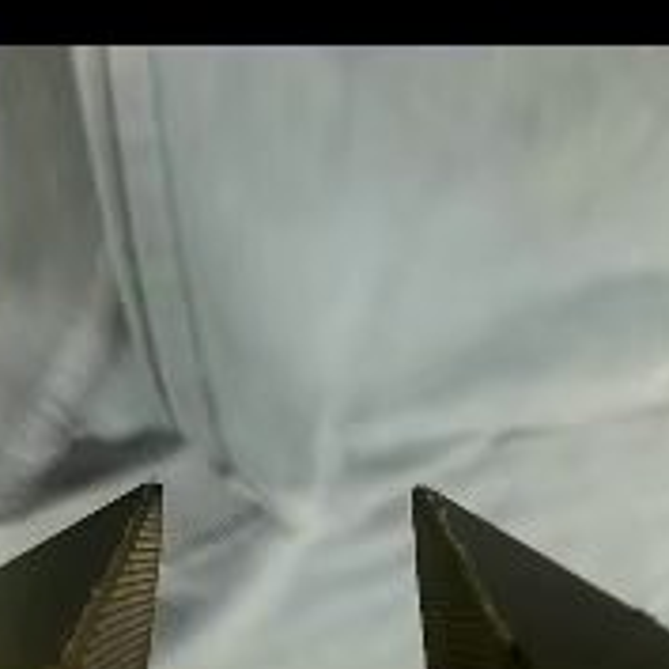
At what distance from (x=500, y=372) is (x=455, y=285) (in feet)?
0.10

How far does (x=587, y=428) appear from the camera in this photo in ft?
0.82

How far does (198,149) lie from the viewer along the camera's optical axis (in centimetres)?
17.3

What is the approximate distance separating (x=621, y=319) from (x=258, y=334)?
0.10 m

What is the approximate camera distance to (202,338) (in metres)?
0.19

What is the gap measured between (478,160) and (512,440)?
78 mm

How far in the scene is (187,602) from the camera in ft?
0.71

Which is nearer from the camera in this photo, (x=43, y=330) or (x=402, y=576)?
(x=43, y=330)

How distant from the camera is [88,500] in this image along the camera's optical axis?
19.4 centimetres

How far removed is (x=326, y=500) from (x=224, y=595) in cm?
3.5

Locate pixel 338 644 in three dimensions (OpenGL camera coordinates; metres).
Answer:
(0.001, -0.085, -0.246)

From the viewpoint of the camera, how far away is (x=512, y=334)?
0.733 ft

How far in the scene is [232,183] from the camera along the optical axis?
178 mm

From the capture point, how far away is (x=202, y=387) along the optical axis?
0.20m

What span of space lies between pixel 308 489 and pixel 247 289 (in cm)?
5.6

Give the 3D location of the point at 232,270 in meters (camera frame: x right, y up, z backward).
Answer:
(-0.021, 0.013, -0.186)

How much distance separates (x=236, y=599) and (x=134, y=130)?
119mm

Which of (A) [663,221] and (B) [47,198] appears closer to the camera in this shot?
(B) [47,198]

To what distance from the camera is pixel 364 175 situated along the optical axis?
0.623 ft

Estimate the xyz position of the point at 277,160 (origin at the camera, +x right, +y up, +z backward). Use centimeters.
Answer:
(-1.1, 3.4, -18.1)

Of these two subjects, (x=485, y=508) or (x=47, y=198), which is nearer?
(x=47, y=198)
